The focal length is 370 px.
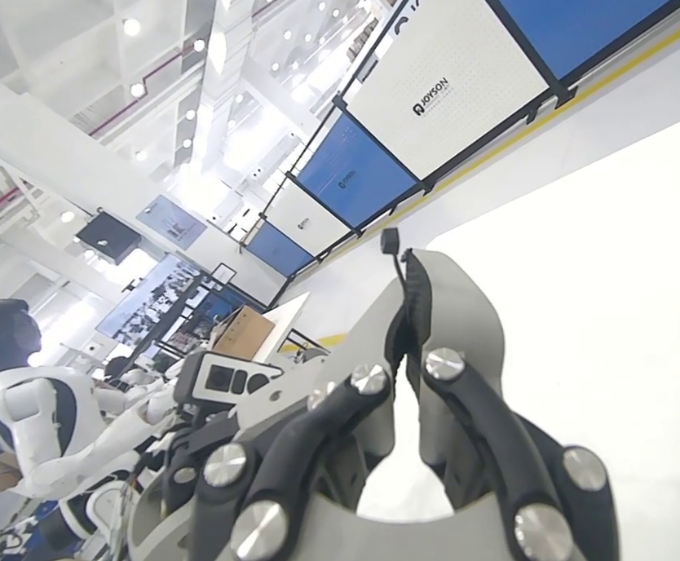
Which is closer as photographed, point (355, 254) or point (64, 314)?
point (355, 254)

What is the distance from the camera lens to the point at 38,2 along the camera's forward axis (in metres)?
3.780

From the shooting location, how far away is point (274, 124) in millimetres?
5845

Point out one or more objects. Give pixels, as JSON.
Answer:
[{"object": "black zip tie", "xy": [390, 243]}]

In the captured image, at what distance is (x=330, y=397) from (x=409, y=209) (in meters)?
3.437

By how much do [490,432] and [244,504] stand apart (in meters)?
0.046

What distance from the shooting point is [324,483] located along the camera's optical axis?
7.7 centimetres

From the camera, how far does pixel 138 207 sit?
4.335 metres

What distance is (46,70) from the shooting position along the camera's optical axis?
4.266 meters

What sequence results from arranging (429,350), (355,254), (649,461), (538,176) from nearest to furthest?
(429,350) < (649,461) < (538,176) < (355,254)

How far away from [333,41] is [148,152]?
9.839ft

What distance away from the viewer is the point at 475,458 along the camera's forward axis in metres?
0.071

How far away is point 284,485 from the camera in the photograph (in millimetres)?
70

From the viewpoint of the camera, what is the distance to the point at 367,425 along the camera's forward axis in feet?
0.277

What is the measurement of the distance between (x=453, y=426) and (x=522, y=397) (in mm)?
265

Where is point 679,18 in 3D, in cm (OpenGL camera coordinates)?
(174.3, 137.3, -148.2)

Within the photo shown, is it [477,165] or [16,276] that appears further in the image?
[16,276]

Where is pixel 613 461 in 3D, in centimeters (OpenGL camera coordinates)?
(17.7, -11.9, -20.0)
